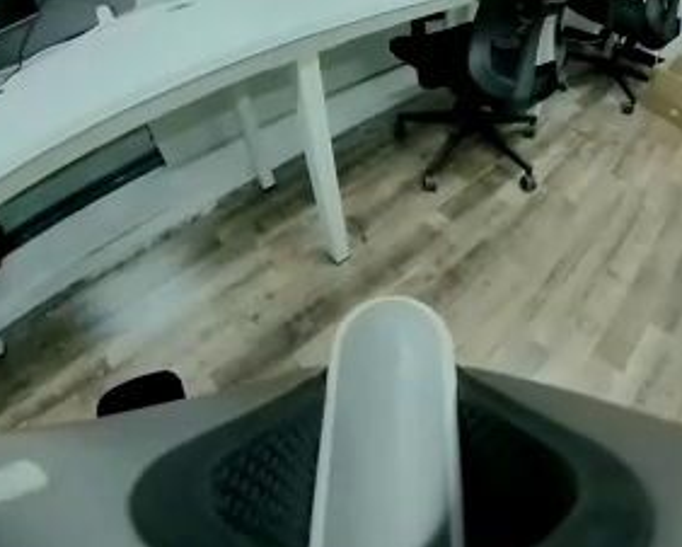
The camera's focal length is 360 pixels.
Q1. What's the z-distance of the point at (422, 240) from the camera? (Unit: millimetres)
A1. ~1206 mm

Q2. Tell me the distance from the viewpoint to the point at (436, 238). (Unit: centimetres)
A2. ~119.9 cm

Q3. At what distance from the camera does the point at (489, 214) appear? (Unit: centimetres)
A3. ~122.5 cm

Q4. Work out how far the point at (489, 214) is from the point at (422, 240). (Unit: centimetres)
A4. ~27.8 cm

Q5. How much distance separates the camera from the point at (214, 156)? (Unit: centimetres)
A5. ~151.7 cm

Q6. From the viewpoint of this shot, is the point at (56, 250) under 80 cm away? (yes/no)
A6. No

